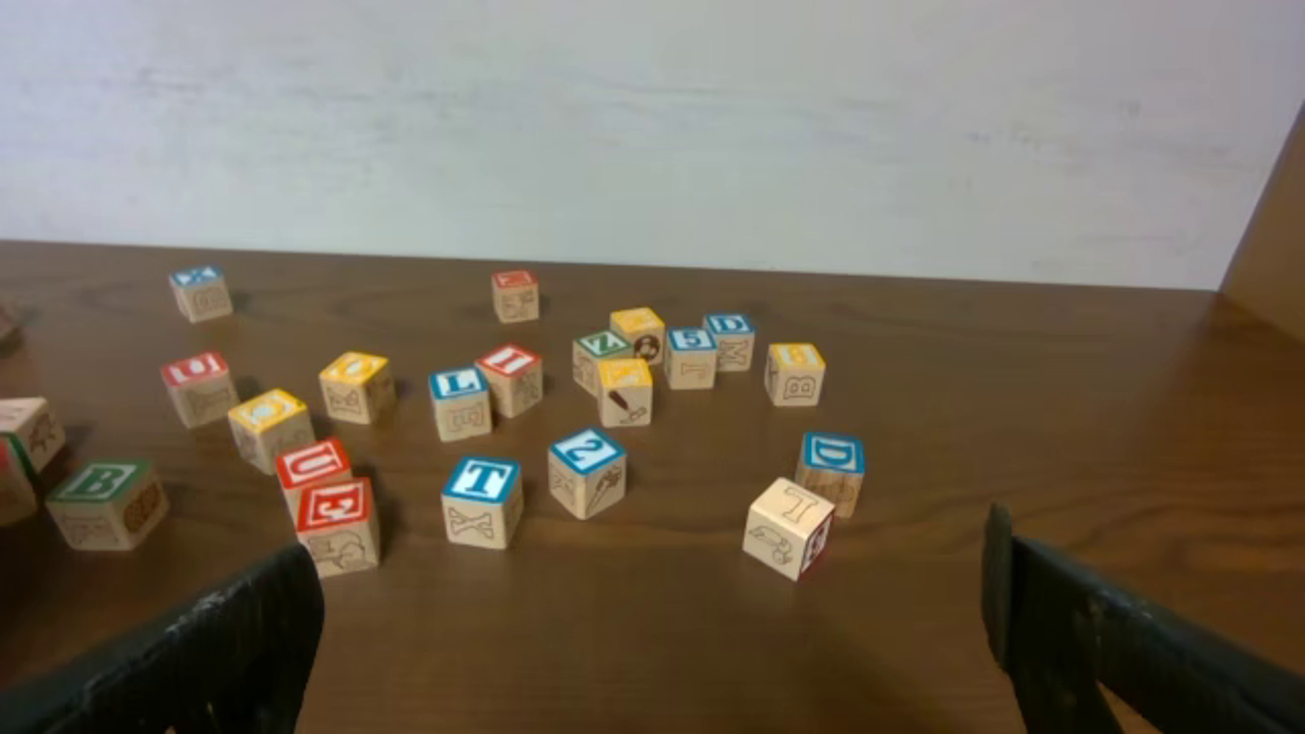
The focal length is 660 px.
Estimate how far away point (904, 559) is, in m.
0.33
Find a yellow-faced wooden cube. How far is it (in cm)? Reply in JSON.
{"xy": [270, 418], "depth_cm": 34.7}
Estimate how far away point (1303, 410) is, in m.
0.47
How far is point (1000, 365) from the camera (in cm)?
49.8
